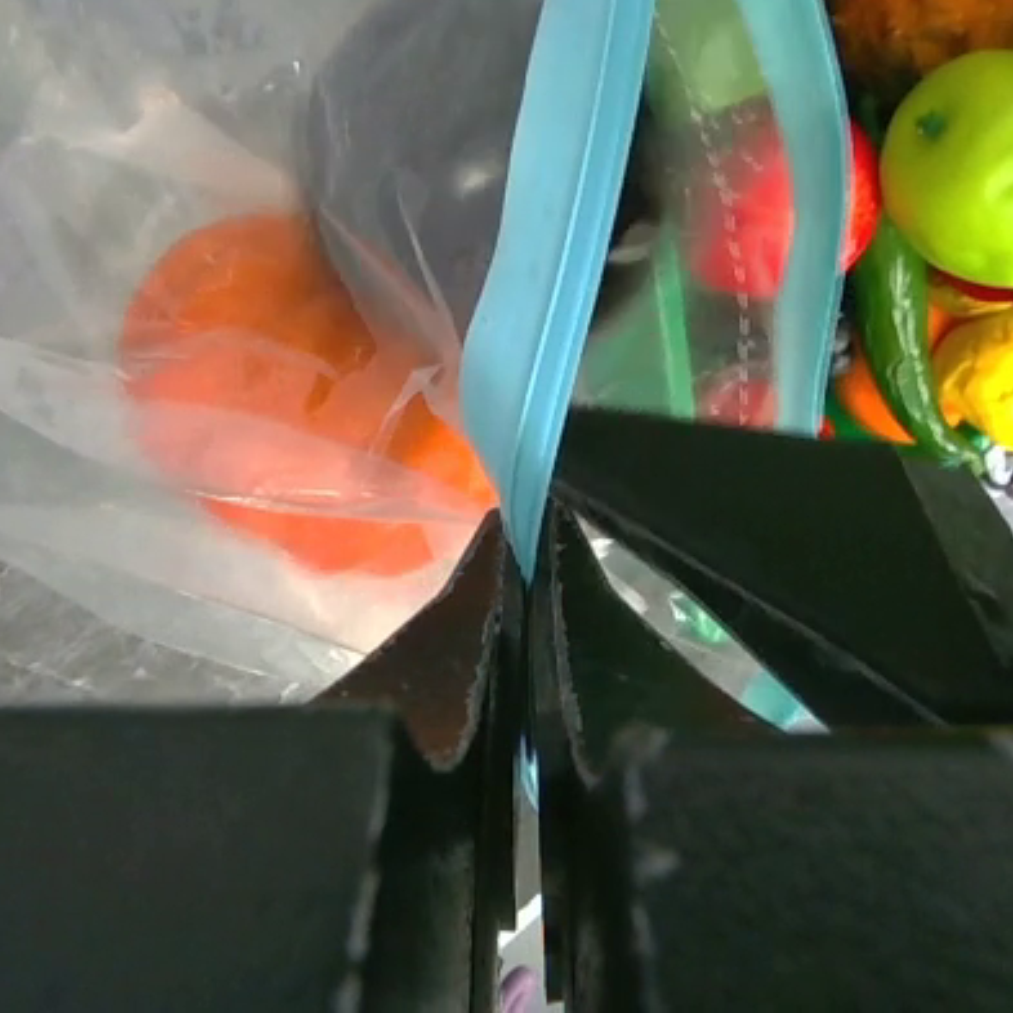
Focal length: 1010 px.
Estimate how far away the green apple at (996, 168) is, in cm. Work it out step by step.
Real size: about 7.6 cm
Edges: (994, 284), (999, 52)
Size in pixels = sqrt((999 - 994)^2 + (284 - 52)^2) = 232 px
Depth = focal length * real size / size in pixels = 1010 * 7.6 / 232 = 33.1 cm
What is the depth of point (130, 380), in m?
0.276
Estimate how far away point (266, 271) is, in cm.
28.3
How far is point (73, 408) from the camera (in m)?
0.274
